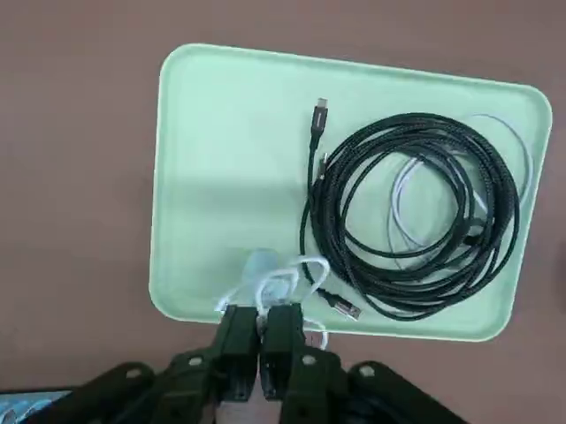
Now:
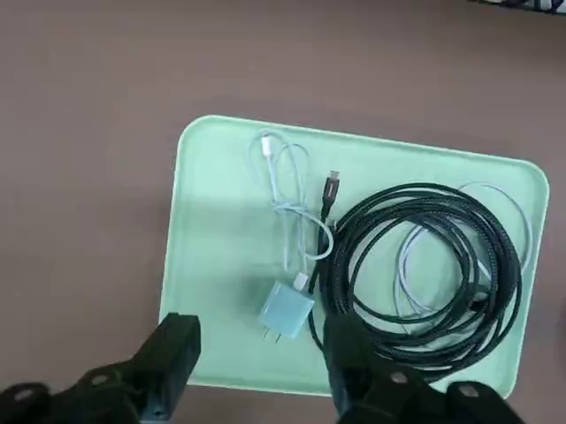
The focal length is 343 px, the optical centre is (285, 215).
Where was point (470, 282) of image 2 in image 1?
[466, 216]
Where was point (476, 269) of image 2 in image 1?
[471, 203]
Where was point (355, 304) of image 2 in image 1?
[346, 238]
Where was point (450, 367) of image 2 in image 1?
[443, 301]
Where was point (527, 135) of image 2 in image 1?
[532, 58]
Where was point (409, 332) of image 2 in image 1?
[401, 268]
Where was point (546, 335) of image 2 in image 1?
[542, 269]
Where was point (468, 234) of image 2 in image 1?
[465, 166]
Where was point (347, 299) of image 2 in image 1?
[338, 233]
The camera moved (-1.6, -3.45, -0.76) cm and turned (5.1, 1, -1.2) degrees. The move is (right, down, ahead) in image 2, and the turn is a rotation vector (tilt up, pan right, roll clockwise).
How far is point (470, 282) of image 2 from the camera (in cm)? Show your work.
Match in image 1: (466, 216)
Lens distortion: small
Corrected for the turn = (466, 216) rotated by (-5.1, -1, 1.2) degrees = (459, 250)
Shift in y = 250 - 282 = -32 px
Pixels from centre = 250 - 215 = 35 px
Depth = (focal length · move down - pixels from centre · move ahead) / shift = (343 · (-3.45) - 35 · (-0.76)) / (-32) = (-1183.35 - (-26.6)) / (-32) = -1156.75 / (-32) = 36.1 cm
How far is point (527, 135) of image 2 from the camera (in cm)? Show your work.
Match in image 1: (532, 58)
Lens distortion: small
Corrected for the turn = (532, 58) rotated by (-5.1, -1, 1.2) degrees = (517, 100)
Shift in y = 100 - 135 = -35 px
Pixels from centre = 100 - 215 = -115 px
Depth = (focal length · move down - pixels from centre · move ahead) / shift = (343 · (-3.45) - (-115) · (-0.76)) / (-35) = (-1183.35 - 87.4) / (-35) = -1270.75 / (-35) = 36.3 cm
